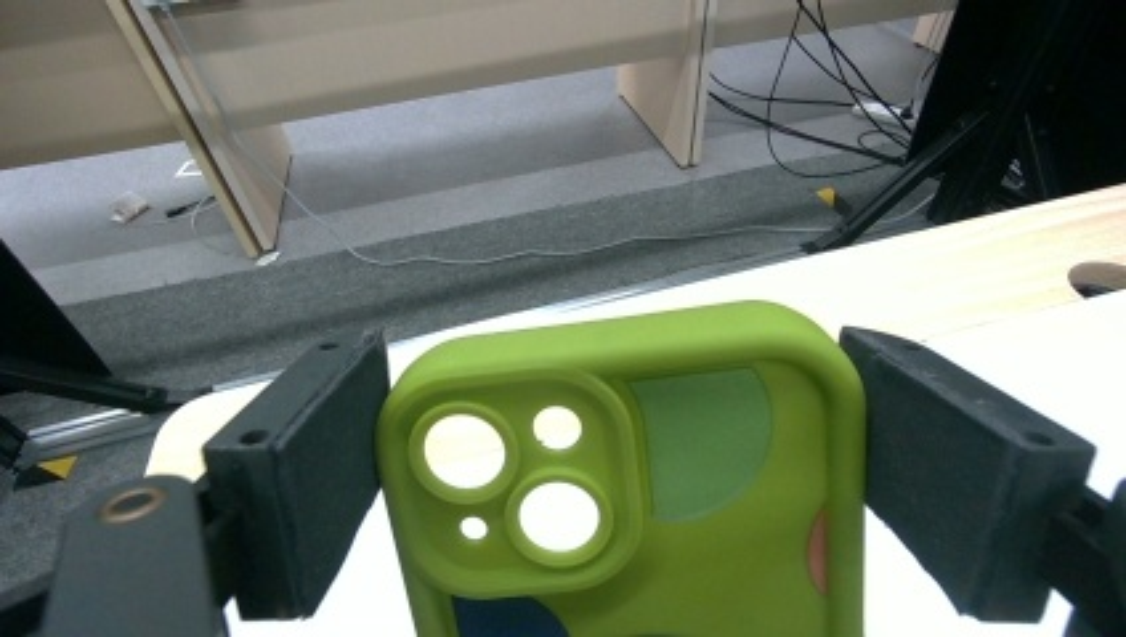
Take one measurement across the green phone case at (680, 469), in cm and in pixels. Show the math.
True span ≈ 7.4 cm
Edge pixels: (381, 469), (861, 469)
Span in pixels = 861 - 381 = 480 px
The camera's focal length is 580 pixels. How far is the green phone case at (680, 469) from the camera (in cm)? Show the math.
Depth = focal length * true span / span in pixels = 580 * 7.4 / 480 = 8.9 cm
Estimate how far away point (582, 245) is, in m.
1.449
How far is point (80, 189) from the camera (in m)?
1.828
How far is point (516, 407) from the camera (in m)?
0.088
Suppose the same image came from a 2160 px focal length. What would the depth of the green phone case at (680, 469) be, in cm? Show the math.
Depth = focal length * true span / span in pixels = 2160 * 7.4 / 480 = 33.3 cm
